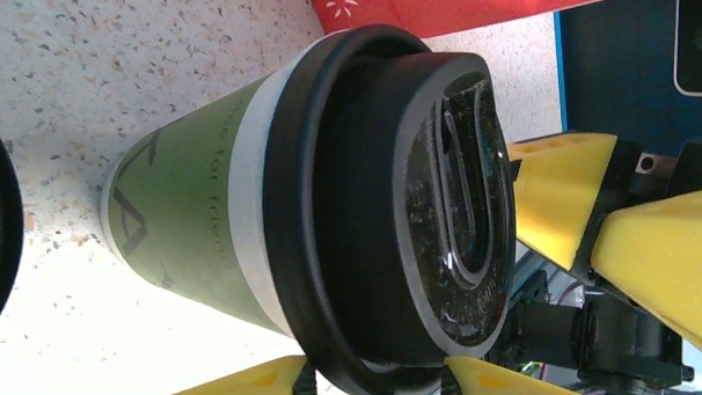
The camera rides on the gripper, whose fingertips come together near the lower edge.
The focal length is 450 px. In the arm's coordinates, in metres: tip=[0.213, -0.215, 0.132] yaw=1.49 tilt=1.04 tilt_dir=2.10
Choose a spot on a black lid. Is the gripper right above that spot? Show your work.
Black lid: at (389, 219)
Spot straight below the gripper: (376, 378)
Offset right in the image ≈ -0.015 m (measured in the arm's xy plane; from this camera angle, the point appears right of the landing spot)
Offset up in the image ≈ 0.033 m
Image right, in the arm's axes = (cos(yaw), sin(yaw)) = (cos(1.49), sin(1.49)) = (0.081, 0.997)
Image up, in the arm's axes = (-sin(yaw), cos(yaw)) = (-0.997, 0.081)
Move = offset right · image right + offset up · image up = -0.015 · (0.081, 0.997) + 0.033 · (-0.997, 0.081) = (-0.034, -0.012) m
Target = tip + move = (0.213, -0.215) + (-0.034, -0.012) = (0.179, -0.227) m
Length of the move = √((-0.034)² + (-0.012)²) = 0.036 m
Lined up (within 0.02 m)? 0.036 ≥ 0.02, so no
